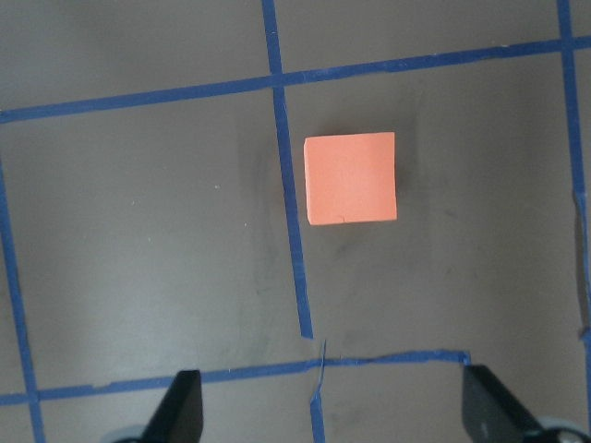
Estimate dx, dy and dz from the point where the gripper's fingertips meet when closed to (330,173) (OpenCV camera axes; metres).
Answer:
(0.011, -0.092, 0.135)

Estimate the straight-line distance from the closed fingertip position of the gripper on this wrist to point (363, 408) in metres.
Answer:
0.237

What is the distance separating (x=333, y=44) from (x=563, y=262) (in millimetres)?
262

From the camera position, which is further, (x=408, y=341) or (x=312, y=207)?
(x=408, y=341)

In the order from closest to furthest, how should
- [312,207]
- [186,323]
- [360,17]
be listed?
1. [312,207]
2. [360,17]
3. [186,323]

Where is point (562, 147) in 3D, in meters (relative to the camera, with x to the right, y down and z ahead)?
(0.218, -0.062, 0.349)

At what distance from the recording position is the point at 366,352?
1.201ft

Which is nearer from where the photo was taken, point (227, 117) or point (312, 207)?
point (312, 207)

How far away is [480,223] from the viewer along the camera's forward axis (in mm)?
356

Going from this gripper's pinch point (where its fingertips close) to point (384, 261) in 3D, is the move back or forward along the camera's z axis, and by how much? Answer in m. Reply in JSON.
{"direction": "forward", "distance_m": 0.199}

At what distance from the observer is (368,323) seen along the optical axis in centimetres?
36.4

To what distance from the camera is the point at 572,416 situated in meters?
0.368

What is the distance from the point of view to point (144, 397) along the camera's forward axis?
37.1cm

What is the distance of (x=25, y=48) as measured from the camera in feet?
1.143

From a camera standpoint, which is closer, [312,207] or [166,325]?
[312,207]

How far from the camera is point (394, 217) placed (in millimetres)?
299

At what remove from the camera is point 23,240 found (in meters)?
0.361

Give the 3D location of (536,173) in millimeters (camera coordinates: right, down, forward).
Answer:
(197, -41, 351)

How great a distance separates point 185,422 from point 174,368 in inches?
10.43

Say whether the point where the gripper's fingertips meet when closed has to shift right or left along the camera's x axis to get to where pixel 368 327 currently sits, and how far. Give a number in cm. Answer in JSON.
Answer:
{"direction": "right", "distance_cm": 4.9}

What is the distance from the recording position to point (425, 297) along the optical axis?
0.362 metres

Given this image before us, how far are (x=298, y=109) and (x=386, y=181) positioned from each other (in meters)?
0.103

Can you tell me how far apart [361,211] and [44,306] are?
281mm

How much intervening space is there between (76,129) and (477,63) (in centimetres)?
33.2

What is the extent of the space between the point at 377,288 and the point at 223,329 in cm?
13.6

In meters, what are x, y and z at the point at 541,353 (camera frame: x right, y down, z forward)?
(0.209, 0.111, 0.364)

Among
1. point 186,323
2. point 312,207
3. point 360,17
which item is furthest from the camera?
point 186,323
